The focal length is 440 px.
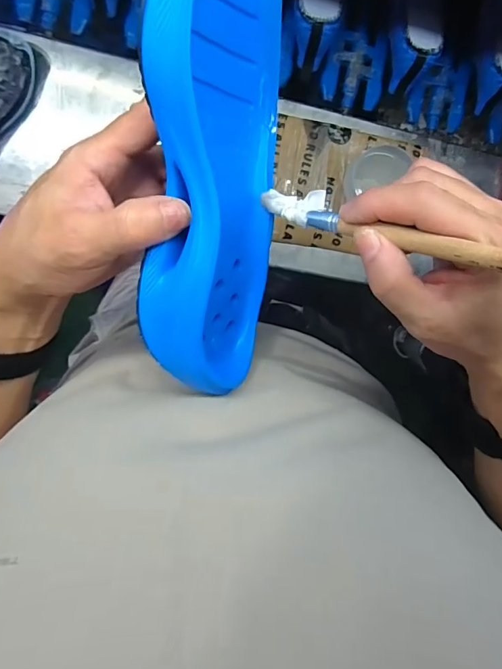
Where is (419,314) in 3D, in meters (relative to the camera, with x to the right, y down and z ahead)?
(0.084, -0.011, 0.206)

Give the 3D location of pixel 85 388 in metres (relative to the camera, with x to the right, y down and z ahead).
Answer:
(-0.104, 0.032, 0.312)

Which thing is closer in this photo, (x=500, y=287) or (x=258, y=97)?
(x=500, y=287)

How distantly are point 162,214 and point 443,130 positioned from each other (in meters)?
0.601

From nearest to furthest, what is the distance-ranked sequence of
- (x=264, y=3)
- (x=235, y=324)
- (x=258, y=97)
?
(x=264, y=3)
(x=258, y=97)
(x=235, y=324)

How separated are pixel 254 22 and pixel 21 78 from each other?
47.7cm

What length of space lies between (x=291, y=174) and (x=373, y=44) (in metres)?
0.251

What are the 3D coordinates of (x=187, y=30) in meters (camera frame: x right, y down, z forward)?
(-0.026, -0.130, 0.176)

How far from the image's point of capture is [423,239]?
192mm

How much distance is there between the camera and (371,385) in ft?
1.231

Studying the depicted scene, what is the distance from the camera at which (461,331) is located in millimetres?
210

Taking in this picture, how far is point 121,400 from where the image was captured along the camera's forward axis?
29.0 cm

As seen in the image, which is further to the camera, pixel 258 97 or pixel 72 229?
pixel 258 97

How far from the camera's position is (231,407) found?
278mm

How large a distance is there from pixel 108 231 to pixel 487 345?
0.200 m

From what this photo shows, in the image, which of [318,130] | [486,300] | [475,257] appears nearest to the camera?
[475,257]

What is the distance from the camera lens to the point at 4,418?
32.9cm

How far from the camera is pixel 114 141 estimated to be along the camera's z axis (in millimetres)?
237

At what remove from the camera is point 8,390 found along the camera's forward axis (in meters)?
0.322

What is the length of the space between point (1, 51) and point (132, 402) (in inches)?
21.09

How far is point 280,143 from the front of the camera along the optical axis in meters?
0.595

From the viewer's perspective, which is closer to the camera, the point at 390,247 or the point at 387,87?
the point at 390,247

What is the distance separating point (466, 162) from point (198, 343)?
565mm
